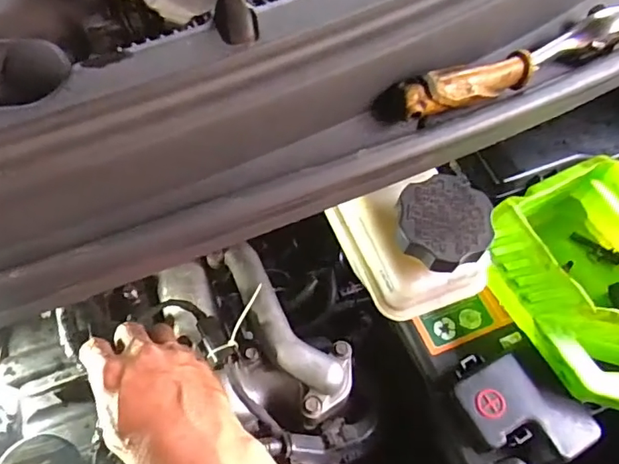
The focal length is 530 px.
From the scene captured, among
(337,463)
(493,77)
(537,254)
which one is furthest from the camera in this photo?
(337,463)

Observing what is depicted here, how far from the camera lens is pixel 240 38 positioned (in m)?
0.266

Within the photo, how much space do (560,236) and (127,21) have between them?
44.8 cm

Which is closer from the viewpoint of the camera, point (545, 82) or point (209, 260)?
point (545, 82)

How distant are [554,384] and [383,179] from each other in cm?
25.2

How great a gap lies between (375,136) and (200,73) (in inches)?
4.46

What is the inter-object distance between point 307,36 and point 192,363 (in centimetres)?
22.8

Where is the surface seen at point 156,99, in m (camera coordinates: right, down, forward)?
(-0.075, -0.065, 0.258)

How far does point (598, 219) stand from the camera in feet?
1.782

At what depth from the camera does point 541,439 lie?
43.1cm

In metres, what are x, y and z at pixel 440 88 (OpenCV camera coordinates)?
(0.074, -0.082, 0.305)

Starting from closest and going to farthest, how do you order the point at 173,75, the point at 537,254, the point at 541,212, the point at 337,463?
the point at 173,75 → the point at 537,254 → the point at 337,463 → the point at 541,212

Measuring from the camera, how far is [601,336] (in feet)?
1.421

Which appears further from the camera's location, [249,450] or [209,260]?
[209,260]

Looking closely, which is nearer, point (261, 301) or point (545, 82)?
point (545, 82)

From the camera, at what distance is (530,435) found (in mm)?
418

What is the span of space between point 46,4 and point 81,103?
0.096 metres

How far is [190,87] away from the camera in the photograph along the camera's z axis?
0.262 metres

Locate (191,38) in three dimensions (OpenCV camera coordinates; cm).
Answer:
(-5.8, -9.5, 26.0)

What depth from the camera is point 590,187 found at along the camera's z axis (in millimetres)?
528

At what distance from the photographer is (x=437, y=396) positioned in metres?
0.469

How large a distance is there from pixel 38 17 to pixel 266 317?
31.1cm

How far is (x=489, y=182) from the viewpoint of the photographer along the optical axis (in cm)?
57.9
